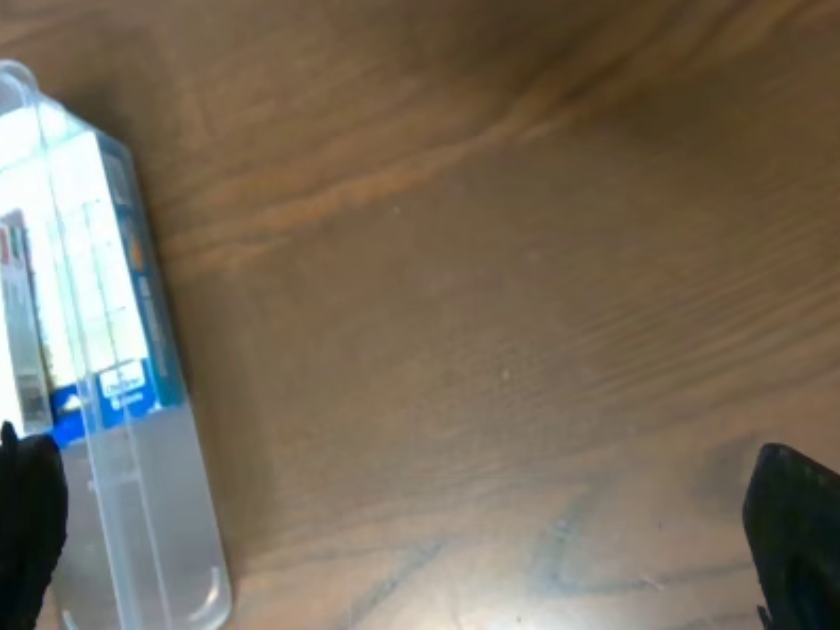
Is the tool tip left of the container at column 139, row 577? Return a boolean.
False
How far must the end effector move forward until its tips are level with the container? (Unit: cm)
Roughly 16.4 cm.
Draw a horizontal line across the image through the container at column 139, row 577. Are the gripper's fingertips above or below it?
Above.
